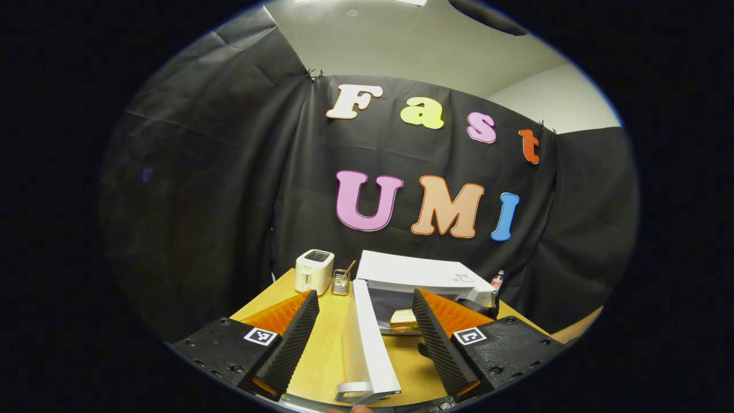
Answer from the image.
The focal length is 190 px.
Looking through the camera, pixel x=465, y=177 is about 815 mm away.
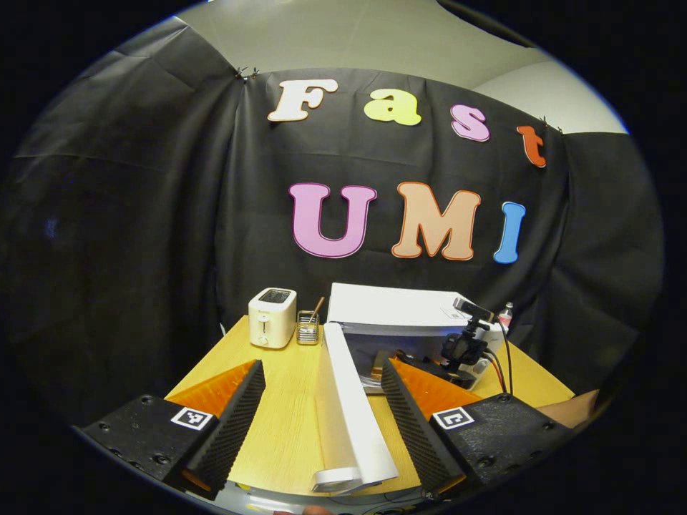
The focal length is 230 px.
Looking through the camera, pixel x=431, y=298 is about 580 mm away.
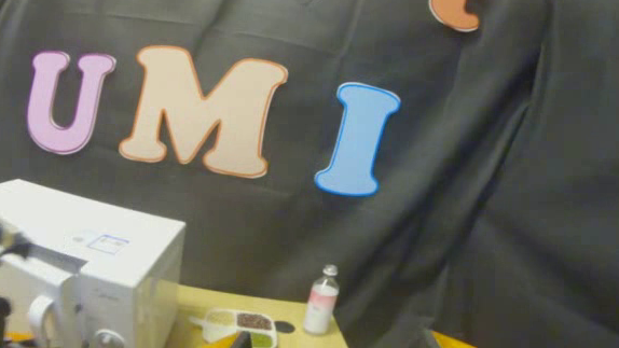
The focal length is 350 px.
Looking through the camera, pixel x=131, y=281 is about 376 mm away.
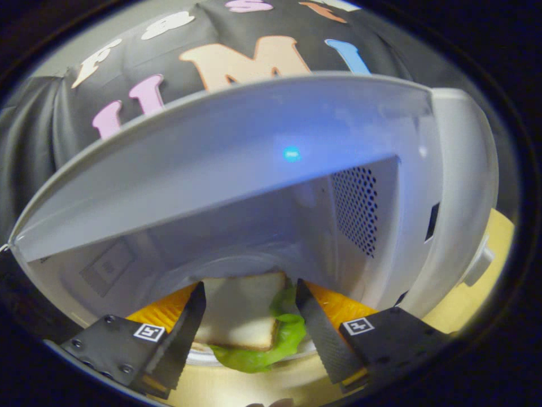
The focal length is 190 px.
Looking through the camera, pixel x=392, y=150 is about 58 mm away.
